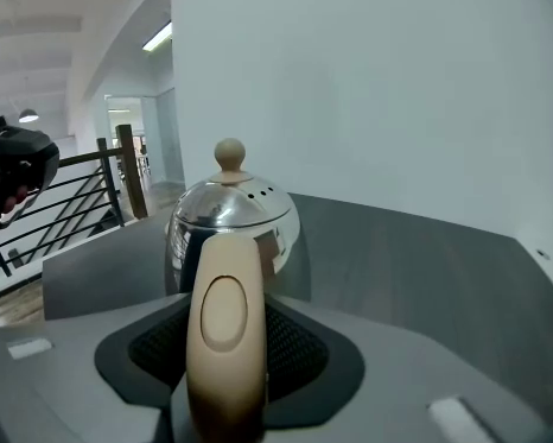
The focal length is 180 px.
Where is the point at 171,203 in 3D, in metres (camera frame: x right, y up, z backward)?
(-1.763, 0.290, -2.688)

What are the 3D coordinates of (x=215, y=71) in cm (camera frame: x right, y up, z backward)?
(-25.0, 69.5, -64.0)

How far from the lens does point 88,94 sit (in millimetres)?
1543

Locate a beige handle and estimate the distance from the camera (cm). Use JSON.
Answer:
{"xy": [227, 336], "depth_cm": 8.0}

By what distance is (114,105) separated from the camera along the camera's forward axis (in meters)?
2.563

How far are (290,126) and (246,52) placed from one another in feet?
1.235

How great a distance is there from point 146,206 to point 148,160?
207.3 cm

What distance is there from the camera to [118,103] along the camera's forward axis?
8.581ft

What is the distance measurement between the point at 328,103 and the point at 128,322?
691 mm

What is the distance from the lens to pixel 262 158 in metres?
0.721

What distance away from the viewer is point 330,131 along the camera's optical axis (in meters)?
0.573

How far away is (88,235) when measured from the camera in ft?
5.025

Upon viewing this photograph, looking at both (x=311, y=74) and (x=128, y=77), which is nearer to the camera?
(x=311, y=74)

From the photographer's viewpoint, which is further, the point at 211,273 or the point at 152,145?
the point at 152,145

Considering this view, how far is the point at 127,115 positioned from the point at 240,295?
17.032ft

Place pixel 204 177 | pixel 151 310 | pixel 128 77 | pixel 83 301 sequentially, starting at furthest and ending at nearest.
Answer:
pixel 128 77 > pixel 204 177 > pixel 83 301 > pixel 151 310

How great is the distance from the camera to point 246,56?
0.563 metres

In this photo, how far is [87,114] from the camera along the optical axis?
2.183m
